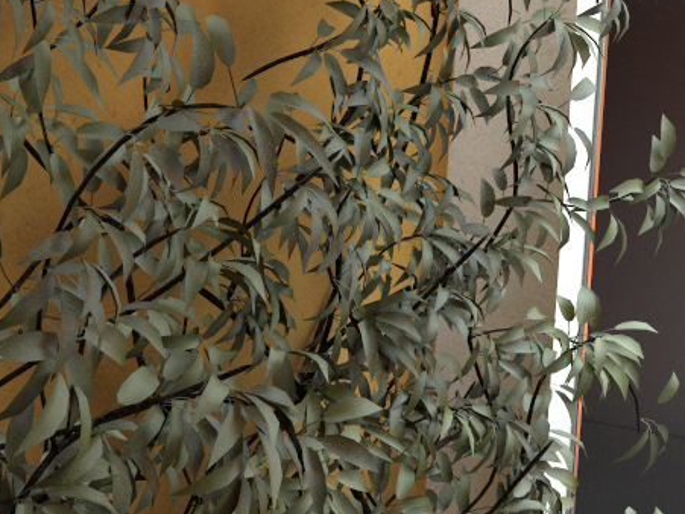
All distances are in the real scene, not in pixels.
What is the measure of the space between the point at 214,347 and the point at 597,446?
4.72m

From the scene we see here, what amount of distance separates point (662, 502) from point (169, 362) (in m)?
4.71

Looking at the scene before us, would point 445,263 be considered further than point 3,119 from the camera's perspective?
Yes

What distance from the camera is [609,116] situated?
19.0 ft

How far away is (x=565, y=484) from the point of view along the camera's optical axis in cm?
239

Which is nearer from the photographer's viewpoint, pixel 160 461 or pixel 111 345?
pixel 111 345

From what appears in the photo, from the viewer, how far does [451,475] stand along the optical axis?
8.07ft

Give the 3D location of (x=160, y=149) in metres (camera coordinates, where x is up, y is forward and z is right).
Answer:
(0.09, 1.19, -0.16)

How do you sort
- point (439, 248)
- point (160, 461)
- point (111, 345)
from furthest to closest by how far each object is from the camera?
point (439, 248), point (160, 461), point (111, 345)

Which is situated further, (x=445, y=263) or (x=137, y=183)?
(x=445, y=263)

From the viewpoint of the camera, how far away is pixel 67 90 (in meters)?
1.75

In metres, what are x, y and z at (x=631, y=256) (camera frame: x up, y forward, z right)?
(0.00, 5.76, 1.24)

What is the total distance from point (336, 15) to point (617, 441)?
3.97 m

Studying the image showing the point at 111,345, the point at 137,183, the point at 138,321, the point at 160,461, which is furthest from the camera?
the point at 160,461

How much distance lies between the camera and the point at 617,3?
2329mm

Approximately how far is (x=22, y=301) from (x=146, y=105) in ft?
2.07

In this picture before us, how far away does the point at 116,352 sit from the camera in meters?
1.26

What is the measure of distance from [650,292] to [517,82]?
3.81 metres

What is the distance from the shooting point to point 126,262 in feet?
3.81

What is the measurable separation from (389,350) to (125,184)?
0.59m

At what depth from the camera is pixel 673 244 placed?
565 centimetres

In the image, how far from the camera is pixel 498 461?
217 centimetres

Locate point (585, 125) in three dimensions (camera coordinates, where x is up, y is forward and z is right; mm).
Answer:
(250, 2534, 462)
